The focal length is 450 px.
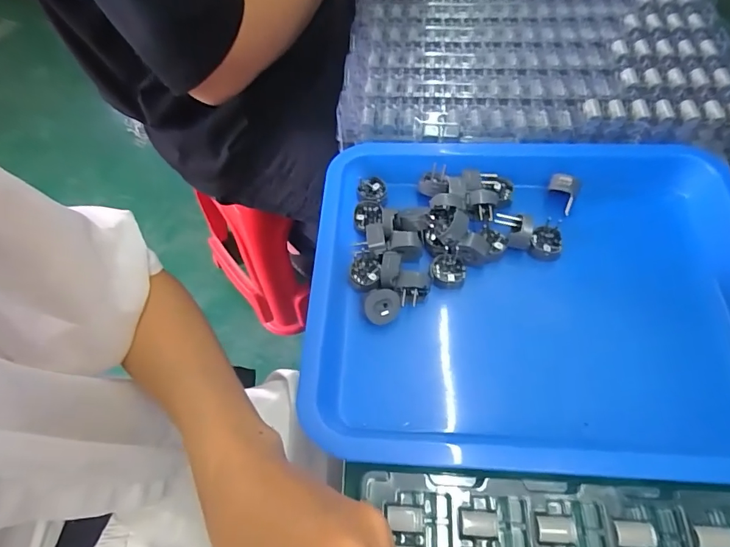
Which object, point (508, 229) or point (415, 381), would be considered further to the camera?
point (508, 229)

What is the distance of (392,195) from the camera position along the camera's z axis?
41.4 cm

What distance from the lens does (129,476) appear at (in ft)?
0.884

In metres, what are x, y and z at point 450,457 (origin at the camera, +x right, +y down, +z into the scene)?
(0.051, 0.109, 0.266)

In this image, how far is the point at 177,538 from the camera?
1.089 ft

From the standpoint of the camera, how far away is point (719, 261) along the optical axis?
345 millimetres

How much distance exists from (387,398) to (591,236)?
0.737 ft

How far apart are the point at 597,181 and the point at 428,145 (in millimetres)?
146

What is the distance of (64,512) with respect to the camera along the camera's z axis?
0.764ft

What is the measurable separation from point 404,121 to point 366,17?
0.167 m

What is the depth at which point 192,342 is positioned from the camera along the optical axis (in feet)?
0.891

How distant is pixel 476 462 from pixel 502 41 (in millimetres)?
405

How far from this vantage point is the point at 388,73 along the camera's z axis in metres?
0.444

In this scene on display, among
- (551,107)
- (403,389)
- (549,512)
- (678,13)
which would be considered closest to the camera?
(549,512)

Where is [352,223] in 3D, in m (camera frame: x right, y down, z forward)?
(-0.011, -0.043, 0.384)

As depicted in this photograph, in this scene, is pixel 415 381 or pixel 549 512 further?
pixel 415 381

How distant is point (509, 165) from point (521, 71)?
0.112 m

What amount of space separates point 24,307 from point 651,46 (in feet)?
1.783

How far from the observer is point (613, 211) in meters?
0.379

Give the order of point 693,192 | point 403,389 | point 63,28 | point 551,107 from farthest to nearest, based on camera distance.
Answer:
1. point 63,28
2. point 551,107
3. point 693,192
4. point 403,389

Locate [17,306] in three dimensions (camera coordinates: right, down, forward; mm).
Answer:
(-177, 17, 229)

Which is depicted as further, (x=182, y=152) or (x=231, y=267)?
(x=231, y=267)

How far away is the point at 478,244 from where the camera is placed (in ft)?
1.149
